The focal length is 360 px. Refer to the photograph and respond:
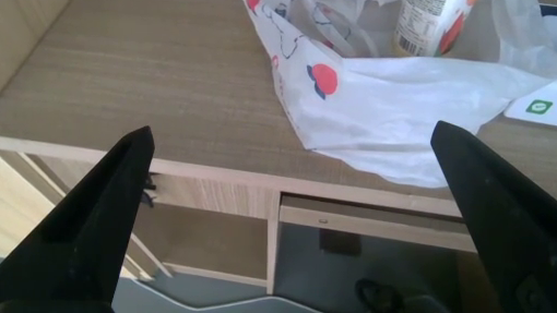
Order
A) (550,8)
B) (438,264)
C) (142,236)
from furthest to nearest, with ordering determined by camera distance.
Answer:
(438,264), (142,236), (550,8)

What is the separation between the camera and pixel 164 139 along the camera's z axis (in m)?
0.363

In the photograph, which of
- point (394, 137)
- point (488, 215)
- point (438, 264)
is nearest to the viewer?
point (488, 215)

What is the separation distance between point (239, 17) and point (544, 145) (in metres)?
0.377

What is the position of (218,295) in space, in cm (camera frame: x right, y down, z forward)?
(-15.6, 36.9, 95.0)

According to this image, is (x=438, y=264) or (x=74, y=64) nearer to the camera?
(x=74, y=64)

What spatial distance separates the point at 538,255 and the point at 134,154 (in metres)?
0.109

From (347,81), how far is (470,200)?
7.27 inches

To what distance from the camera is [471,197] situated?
4.32 inches

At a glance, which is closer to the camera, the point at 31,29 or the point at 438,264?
the point at 31,29

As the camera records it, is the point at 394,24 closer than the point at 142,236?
Yes

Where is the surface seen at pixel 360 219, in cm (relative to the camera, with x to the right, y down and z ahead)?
(9.9, 7.7, 44.0)

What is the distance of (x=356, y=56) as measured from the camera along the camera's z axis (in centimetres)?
42.8

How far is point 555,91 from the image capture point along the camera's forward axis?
0.361 m

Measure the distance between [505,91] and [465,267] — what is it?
0.837 meters

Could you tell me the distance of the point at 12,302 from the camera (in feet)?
0.208

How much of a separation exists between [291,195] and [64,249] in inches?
14.30

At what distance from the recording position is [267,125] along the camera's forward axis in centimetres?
37.7

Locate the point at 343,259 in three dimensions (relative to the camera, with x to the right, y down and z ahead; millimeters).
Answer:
(182, 289, 1020)

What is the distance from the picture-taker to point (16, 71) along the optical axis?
0.407m

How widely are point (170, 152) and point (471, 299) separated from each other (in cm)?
91.3

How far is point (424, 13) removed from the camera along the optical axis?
37.8cm

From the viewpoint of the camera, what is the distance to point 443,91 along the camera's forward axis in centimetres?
28.2
